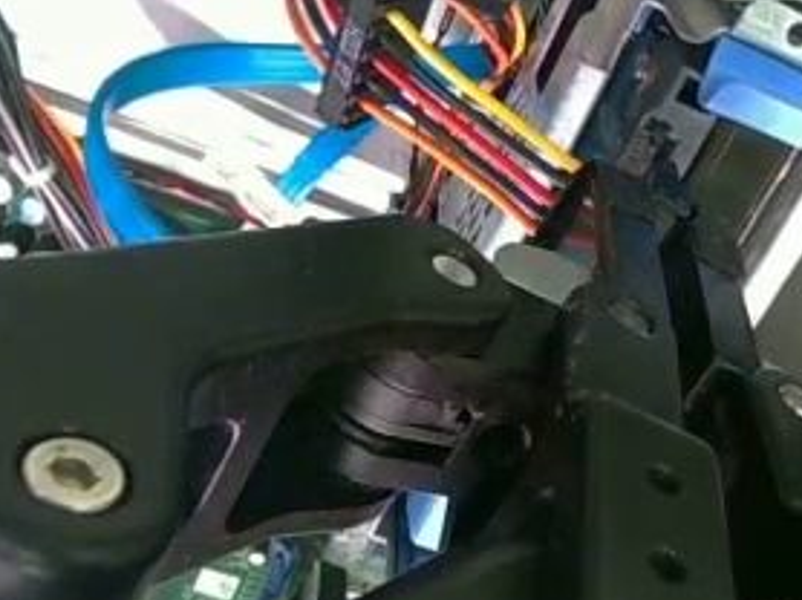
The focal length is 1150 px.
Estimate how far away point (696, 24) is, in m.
0.16
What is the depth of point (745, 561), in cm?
11.0
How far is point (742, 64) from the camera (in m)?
0.16
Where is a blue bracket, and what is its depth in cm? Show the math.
Pixel: (763, 90)
Edge pixels: (747, 129), (777, 57)
Span in the image = sqrt((777 - 747)**2 + (129 - 57)**2) = 78 px
Physical span ~ 1.1 cm
Distance from the camera = focal length * physical span / span in the image = 1150 * 1.1 / 78 = 16.2 cm
